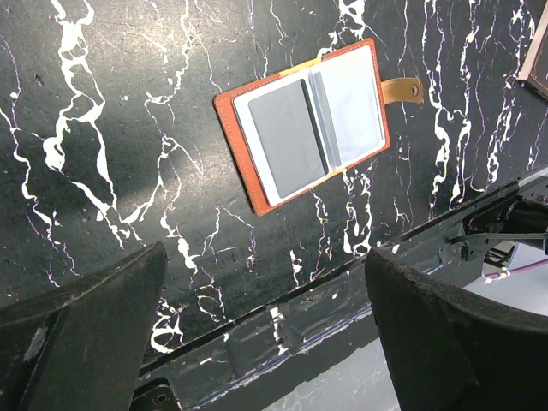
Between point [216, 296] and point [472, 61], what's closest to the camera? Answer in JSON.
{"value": "point [216, 296]"}
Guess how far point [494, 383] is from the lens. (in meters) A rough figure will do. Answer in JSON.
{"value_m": 0.06}
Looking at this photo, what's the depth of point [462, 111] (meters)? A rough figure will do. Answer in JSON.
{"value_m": 0.39}
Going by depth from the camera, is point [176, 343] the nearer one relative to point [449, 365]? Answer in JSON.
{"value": false}
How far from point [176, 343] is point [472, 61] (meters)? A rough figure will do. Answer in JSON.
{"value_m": 0.42}
